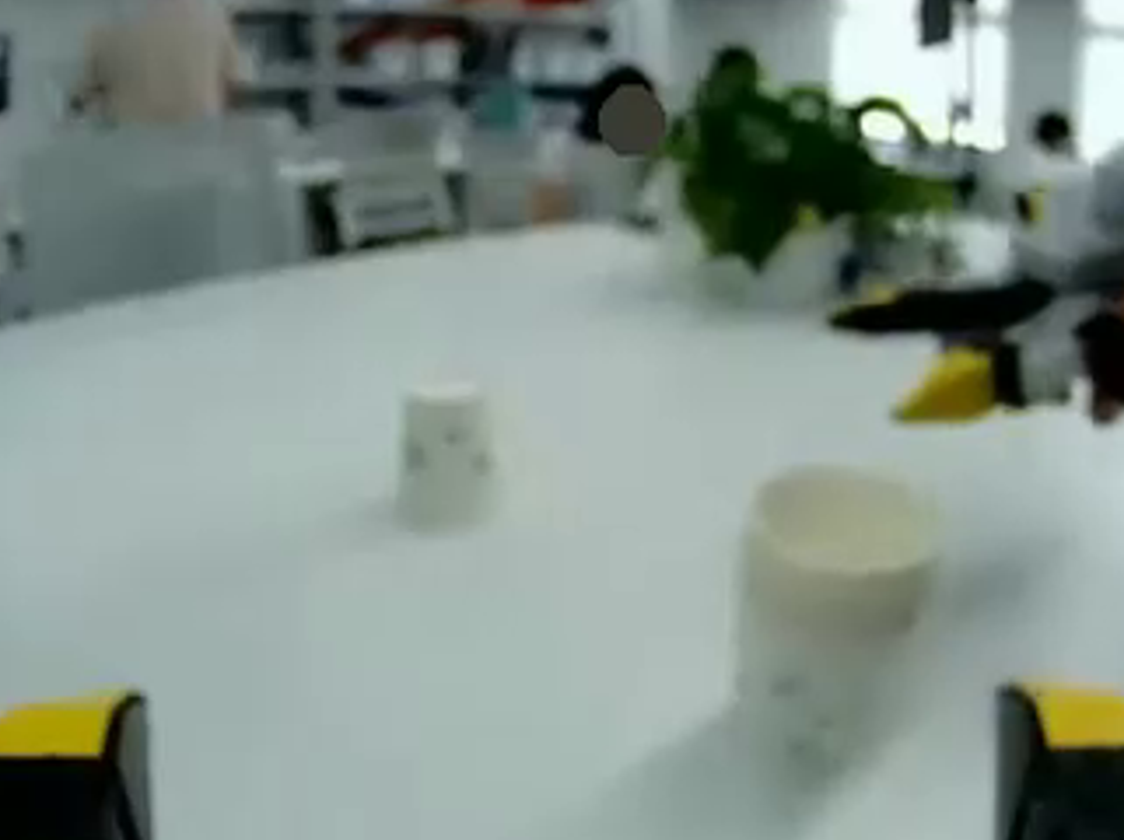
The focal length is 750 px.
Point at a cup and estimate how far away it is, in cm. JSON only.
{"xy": [449, 421], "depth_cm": 42.2}
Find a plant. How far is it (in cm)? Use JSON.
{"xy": [775, 166], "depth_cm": 78.2}
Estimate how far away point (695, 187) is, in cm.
88.8
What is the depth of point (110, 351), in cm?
76.4
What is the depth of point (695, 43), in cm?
638.4
